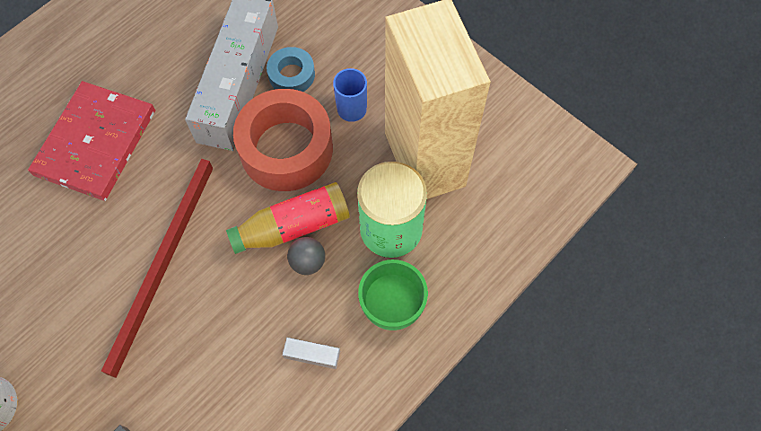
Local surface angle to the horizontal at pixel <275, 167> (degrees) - 0°
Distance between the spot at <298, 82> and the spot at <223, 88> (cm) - 10.0 cm
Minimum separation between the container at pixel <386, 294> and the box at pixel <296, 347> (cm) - 4.5 cm
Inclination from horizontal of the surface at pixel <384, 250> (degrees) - 90°
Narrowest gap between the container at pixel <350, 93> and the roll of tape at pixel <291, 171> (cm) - 2.1 cm
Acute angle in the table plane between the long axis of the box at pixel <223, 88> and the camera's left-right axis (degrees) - 76°
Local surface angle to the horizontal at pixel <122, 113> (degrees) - 0°
